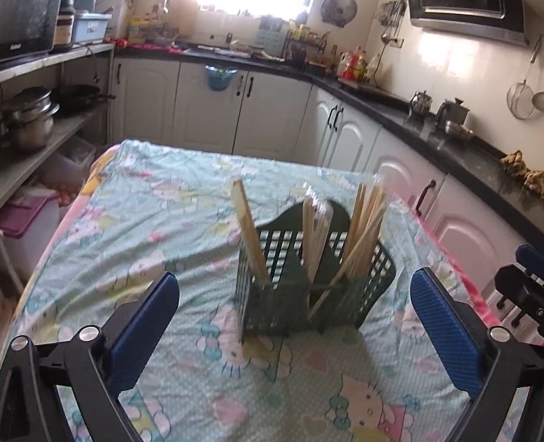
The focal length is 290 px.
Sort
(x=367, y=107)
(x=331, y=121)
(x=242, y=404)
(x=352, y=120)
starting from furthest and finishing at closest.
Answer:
(x=331, y=121)
(x=352, y=120)
(x=367, y=107)
(x=242, y=404)

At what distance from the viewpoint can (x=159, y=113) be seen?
1.544 metres

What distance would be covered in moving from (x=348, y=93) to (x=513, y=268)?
1256 millimetres

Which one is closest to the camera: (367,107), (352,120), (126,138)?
(367,107)

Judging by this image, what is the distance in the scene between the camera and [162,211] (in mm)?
487

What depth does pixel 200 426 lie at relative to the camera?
227 millimetres

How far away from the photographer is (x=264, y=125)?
172.4 centimetres

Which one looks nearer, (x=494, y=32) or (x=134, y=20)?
(x=494, y=32)

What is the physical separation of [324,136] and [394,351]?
1291 mm

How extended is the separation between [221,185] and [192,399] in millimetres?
438

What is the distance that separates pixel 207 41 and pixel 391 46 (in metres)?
1.360

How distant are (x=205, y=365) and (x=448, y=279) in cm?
46.7

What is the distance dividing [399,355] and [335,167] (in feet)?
3.630

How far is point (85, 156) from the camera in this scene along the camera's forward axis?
1148mm

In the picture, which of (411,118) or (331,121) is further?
(331,121)

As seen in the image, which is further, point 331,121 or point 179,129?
point 179,129

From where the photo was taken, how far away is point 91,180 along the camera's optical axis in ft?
1.695

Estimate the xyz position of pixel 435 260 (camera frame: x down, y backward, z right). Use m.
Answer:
(0.089, -0.524, 0.338)

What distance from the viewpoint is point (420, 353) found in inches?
13.43

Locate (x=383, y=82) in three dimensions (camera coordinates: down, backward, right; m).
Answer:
(-0.976, -1.747, 0.785)

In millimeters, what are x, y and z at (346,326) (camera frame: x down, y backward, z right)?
(149, -370, 102)

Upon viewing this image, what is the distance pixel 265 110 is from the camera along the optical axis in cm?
166.5

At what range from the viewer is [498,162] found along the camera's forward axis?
0.879m
